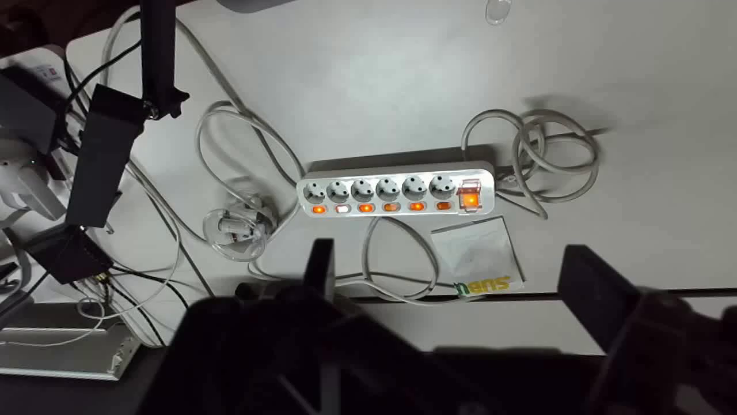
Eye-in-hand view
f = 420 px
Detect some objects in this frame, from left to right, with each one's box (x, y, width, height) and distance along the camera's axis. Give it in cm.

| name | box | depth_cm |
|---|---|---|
| white power cable | [100, 6, 40, 80] | 63.4 |
| clear plastic lid | [203, 205, 65, 57] | 73.9 |
| white power strip | [296, 161, 199, 57] | 61.9 |
| white power cable | [461, 110, 138, 110] | 53.2 |

